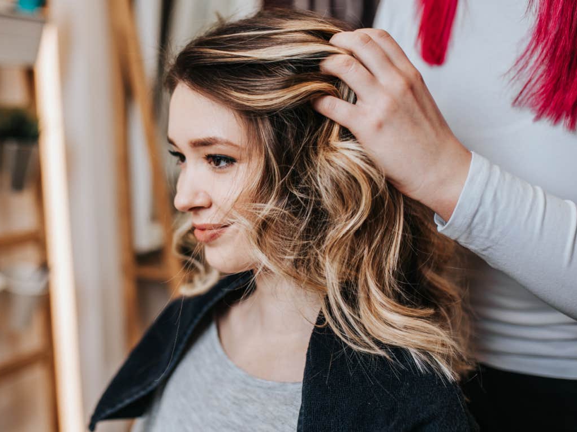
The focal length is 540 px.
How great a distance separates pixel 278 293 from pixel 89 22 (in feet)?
3.96

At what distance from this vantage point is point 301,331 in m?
0.76

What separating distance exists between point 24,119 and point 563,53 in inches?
52.1

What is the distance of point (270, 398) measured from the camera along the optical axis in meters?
0.72

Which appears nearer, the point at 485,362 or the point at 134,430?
the point at 485,362

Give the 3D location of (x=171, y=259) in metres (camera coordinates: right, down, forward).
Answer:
(-0.38, 0.14, 1.74)

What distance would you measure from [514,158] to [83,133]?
1.30 metres

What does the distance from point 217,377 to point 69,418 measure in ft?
3.84

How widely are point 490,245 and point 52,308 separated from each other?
1.50m

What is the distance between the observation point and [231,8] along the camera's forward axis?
1602mm

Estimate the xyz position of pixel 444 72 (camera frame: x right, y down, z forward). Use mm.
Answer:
(206, -190, 723)

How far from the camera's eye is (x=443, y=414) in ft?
1.99

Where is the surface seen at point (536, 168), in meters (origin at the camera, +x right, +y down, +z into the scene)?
(0.30, -0.06, 0.66)

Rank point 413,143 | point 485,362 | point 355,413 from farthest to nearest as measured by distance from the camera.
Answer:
point 485,362 > point 355,413 > point 413,143

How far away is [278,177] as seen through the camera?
0.66 metres

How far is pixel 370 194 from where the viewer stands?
63cm

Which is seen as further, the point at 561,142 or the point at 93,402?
the point at 93,402

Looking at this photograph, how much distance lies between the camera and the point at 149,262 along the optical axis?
1998 millimetres

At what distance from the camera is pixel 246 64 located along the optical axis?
64cm

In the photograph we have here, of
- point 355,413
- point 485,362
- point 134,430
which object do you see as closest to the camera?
point 355,413

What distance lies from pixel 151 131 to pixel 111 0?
427 mm

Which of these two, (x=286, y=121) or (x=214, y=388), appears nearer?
(x=286, y=121)

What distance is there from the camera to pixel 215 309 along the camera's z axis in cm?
90
